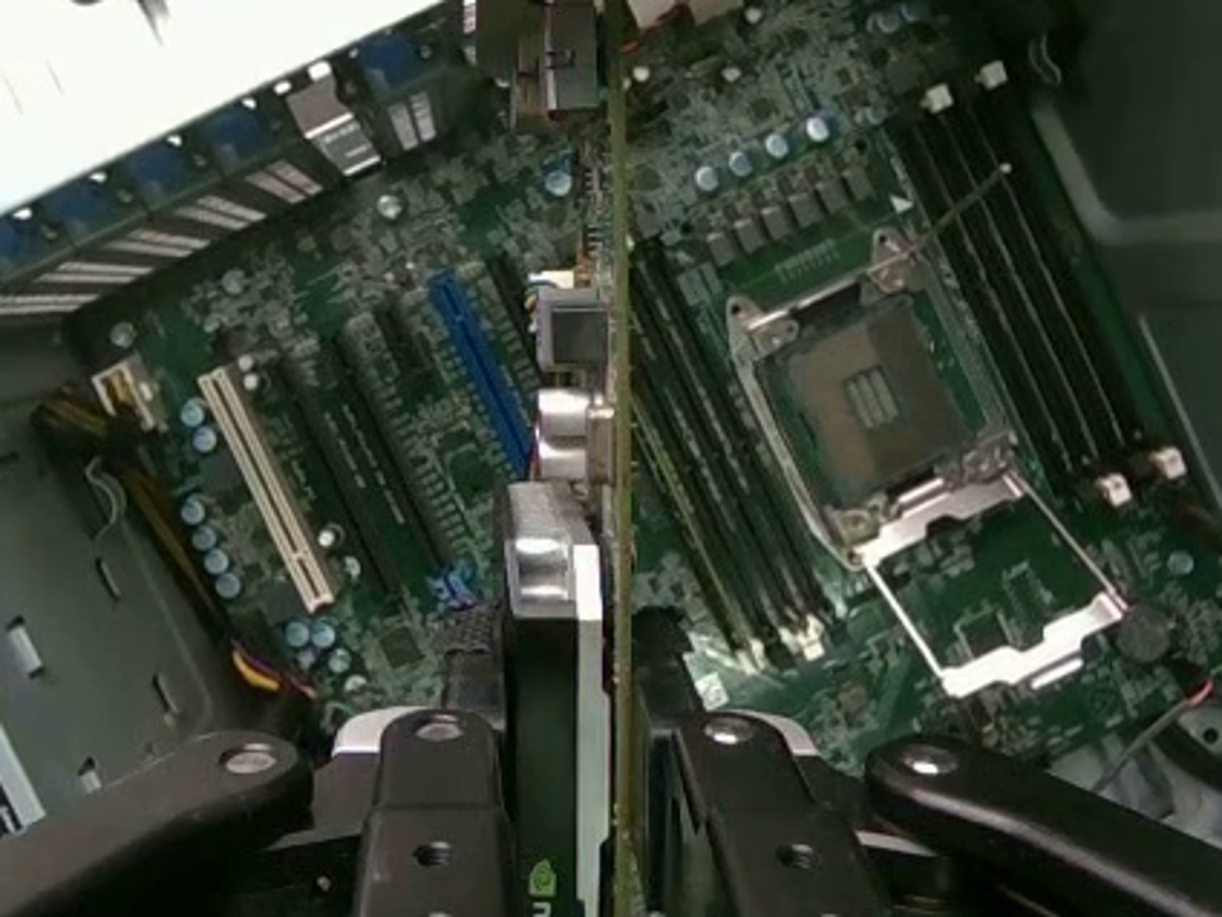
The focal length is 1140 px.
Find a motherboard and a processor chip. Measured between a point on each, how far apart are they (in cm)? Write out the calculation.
Motherboard: pixel (912, 477), depth ≈ 38.6 cm
Processor chip: pixel (866, 384), depth ≈ 38.7 cm
Gap in the image plane ≈ 3.5 cm
Depth gap = 38.7 - 38.6 = 0.1 cm
Total distance = √(gap in the image plane² + depth gap²) = √(3.5² + 0.1²) = 3.5 cm
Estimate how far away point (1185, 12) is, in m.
0.29
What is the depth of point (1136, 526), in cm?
39.0
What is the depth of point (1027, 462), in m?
0.39
